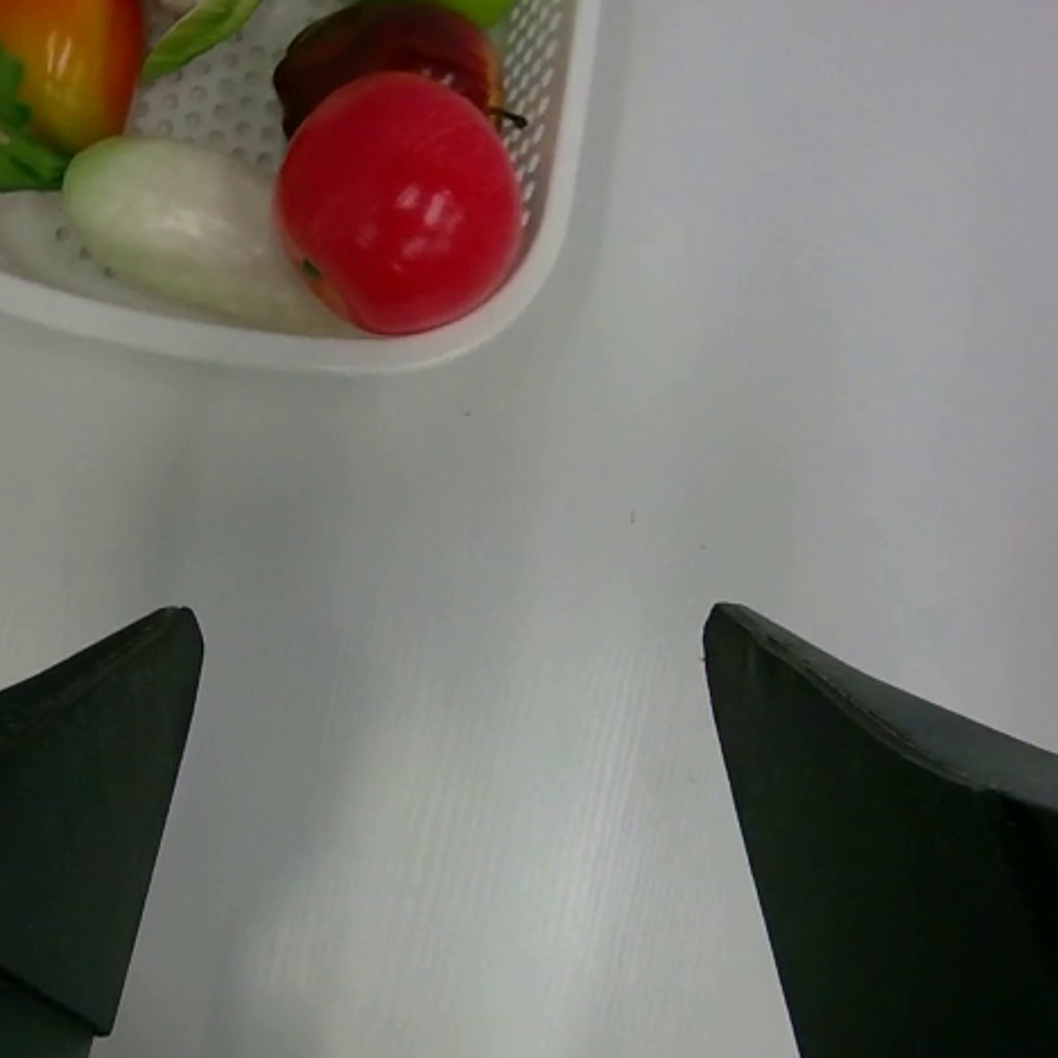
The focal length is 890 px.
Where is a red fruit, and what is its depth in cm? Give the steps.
Position in the image: (399, 204)
Edge pixels: (342, 90), (456, 319)
Apparent size = √((456 − 342)² + (319 − 90)²) = 256 px
Actual size ≈ 7.7 cm
Depth = focal length × actual size / apparent size = 890 × 7.7 / 256 = 26.8 cm
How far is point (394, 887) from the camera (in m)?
0.360
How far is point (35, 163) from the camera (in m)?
0.312
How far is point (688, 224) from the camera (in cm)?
40.8
